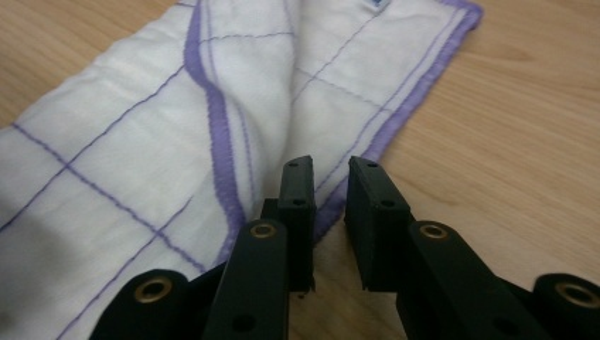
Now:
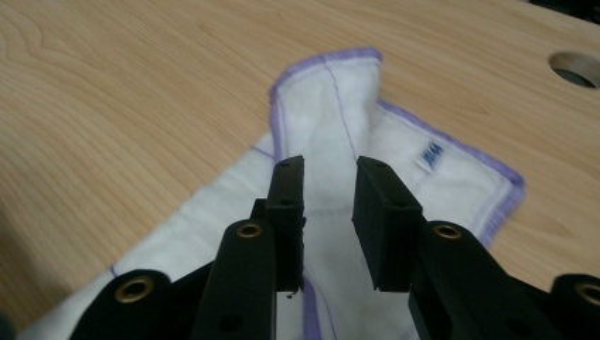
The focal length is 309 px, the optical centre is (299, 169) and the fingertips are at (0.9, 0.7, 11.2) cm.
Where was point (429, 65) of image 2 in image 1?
out of view
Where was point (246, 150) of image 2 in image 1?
[169, 7]
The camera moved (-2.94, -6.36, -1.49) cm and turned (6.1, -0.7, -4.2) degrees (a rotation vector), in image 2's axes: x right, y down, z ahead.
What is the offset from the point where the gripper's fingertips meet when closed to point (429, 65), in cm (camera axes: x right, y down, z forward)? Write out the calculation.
Same point in image 1: out of view, so can't triangulate
Depth ≈ 24.9 cm
Right of the camera = (x - centre x) · depth / focal length = (429 - 299) · 24.9 / 309 = 10.5 cm
Down from the camera = (y - centre y) · depth / focal length = (65 - 169) · 24.9 / 309 = -8.4 cm
From the fingertips = (right, down, depth) - fingertips = (10.5, -8.4, 24.9) - (0.9, 0.7, 11.2) = (9.6, -9.1, 13.7) cm
Between the fingers? no
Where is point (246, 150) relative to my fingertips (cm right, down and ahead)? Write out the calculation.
Same point in image 1: (169, 7)
Lens distortion: small
Without the rotation = (169, 7) rotated by (-6.1, 0.7, 4.2) degrees = (190, 39)
Shift in y = 39 - 150 = -111 px
Pixels from centre = 39 - 169 = -130 px
Depth = (focal length · move down - pixels from centre · move ahead) / shift = (309 · (-6.36) - (-130) · (-1.49)) / (-111) = (-1965.24 - 193.7) / (-111) = -2158.94 / (-111) = 19.4 cm
Right of the camera = (x - centre x) · depth / focal length = (246 - 299) · 19.4 / 309 = -3.3 cm
Down from the camera = (y - centre y) · depth / focal length = (150 - 169) · 19.4 / 309 = -1.2 cm
From the fingertips = (right, down, depth) - fingertips = (-3.3, -1.2, 19.4) - (0.9, 0.7, 11.2) = (-4.2, -1.9, 8.2) cm
Between the fingers? no
